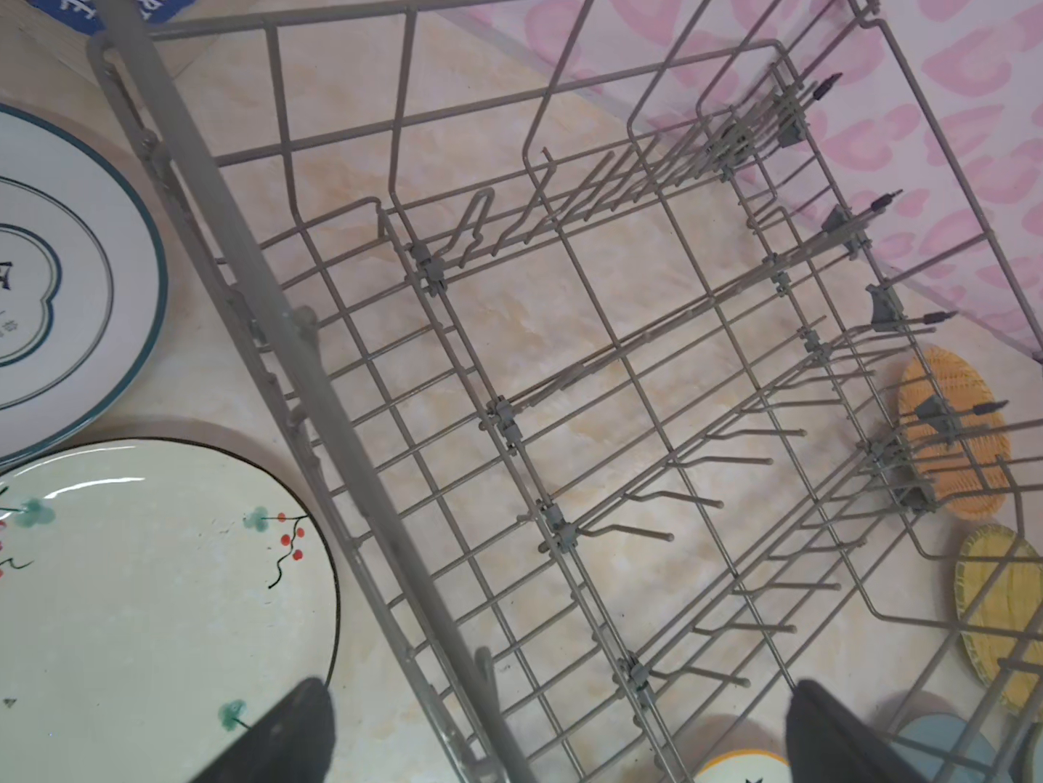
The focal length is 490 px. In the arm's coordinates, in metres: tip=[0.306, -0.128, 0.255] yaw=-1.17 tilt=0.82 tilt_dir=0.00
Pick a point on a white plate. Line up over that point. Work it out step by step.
White plate: pixel (744, 782)
Where the gripper would land: (401, 617)
Gap right in the image ≈ 0.262 m
Gap up in the image ≈ -0.121 m
Image right, in the arm's axes = (cos(yaw), sin(yaw)) = (cos(-1.17), sin(-1.17)) = (0.390, -0.921)
Image up, in the arm's axes = (-sin(yaw), cos(yaw)) = (0.921, 0.390)
Move = gap right × image right + gap up × image up = 0.262 × (0.390, -0.921) + (-0.121) × (0.921, 0.390) = (-0.009, -0.288) m
Target = tip + move = (0.306, -0.128) + (-0.009, -0.288) = (0.297, -0.416) m
Length of the move = √((-0.009)² + (-0.288)²) = 0.288 m
Lined up to begin with (within 0.02 m)? 0.288 ≥ 0.02, so no
